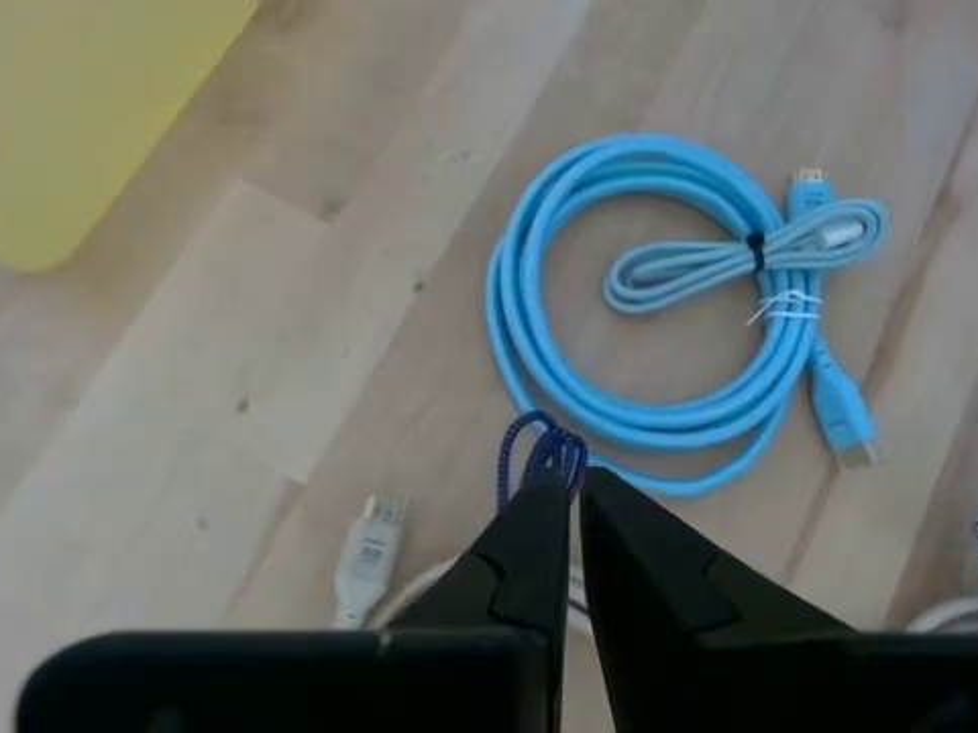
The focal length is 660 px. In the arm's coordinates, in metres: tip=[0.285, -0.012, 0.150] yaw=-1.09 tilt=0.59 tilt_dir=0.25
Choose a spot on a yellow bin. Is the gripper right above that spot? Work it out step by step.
Yellow bin: pixel (21, 94)
Where the gripper would land: (478, 507)
Offset right in the picture ~ -0.187 m
Offset up in the picture ~ 0.163 m
Picture right, in the arm's axes = (cos(yaw), sin(yaw)) = (cos(-1.09), sin(-1.09)) = (0.462, -0.887)
Picture up, in the arm's axes = (-sin(yaw), cos(yaw)) = (0.887, 0.462)
Move = offset right * picture right + offset up * picture up = -0.187 * (0.462, -0.887) + 0.163 * (0.887, 0.462) = (0.058, 0.241) m
Goal = tip + move = (0.285, -0.012) + (0.058, 0.241) = (0.343, 0.229) m
Distance to move = sqrt(0.058**2 + 0.241**2) = 0.248 m
Lined up (within 0.02 m)? 0.248 >= 0.02, so no
